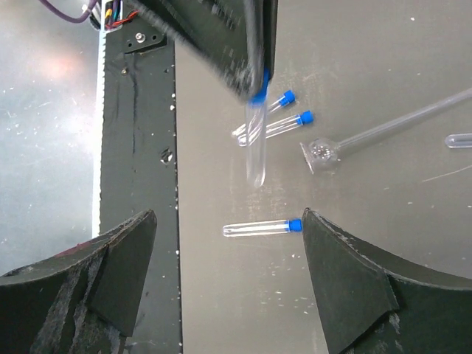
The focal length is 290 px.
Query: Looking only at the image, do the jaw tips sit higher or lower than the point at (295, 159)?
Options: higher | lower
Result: lower
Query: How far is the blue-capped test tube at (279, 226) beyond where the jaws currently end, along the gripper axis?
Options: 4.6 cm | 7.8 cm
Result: 7.8 cm
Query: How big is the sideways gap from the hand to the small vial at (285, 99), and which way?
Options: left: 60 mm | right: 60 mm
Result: right: 60 mm
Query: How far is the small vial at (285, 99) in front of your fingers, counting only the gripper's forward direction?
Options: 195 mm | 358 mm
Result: 195 mm
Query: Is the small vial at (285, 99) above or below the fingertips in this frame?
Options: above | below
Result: above
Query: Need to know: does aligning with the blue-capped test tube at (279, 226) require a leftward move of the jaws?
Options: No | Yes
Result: No
